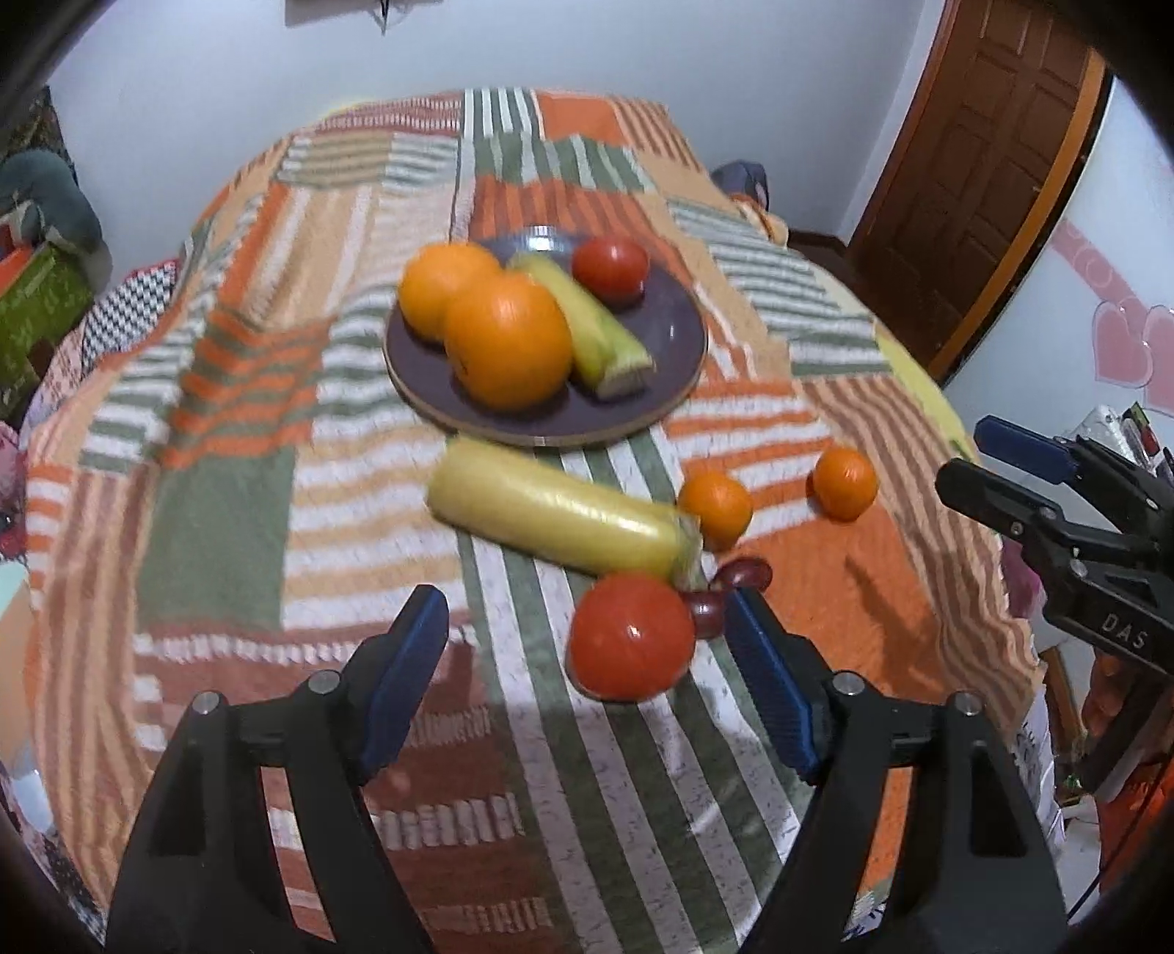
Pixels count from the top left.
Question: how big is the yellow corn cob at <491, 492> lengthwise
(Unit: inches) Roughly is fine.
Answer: Probably 4 inches.

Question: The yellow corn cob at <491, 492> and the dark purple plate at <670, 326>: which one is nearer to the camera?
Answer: The yellow corn cob.

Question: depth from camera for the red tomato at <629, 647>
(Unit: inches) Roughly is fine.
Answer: The depth is 5 inches.

